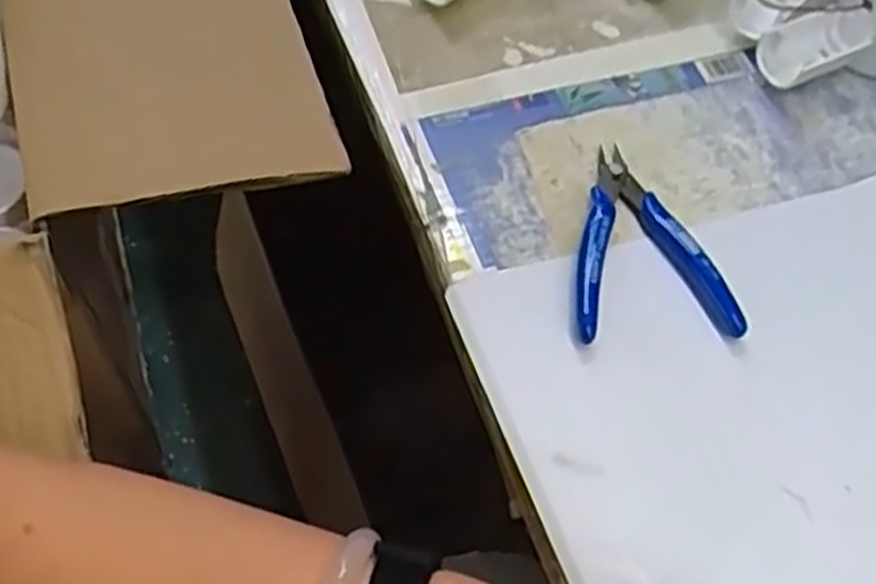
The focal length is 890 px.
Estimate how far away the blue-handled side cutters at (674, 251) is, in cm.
44.3
